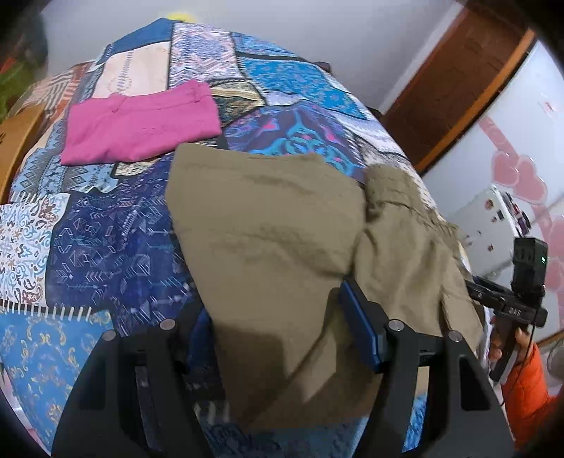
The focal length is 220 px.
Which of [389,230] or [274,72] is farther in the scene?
[274,72]

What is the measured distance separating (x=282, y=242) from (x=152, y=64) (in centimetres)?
49.0

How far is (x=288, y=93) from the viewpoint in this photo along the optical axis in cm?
31.6

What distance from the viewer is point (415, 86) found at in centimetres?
152.2

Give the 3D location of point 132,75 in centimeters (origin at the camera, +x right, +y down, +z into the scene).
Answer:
(-31.1, -31.1, 27.8)

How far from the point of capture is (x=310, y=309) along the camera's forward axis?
10.7 cm

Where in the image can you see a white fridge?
(494, 218)

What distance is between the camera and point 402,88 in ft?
5.463

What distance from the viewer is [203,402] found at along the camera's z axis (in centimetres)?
8.2

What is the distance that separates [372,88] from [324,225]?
7.450 ft

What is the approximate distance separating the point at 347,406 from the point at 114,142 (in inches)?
14.50

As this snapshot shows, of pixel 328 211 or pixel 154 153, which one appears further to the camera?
pixel 154 153

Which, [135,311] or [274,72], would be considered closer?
[135,311]

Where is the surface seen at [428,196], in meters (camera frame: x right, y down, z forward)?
(0.294, -0.062, 0.366)

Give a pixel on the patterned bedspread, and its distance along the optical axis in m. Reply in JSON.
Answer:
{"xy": [106, 240], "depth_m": 0.150}

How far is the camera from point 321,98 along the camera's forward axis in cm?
39.6

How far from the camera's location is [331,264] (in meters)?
0.124

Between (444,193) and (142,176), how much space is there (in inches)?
60.30

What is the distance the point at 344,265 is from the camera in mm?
128
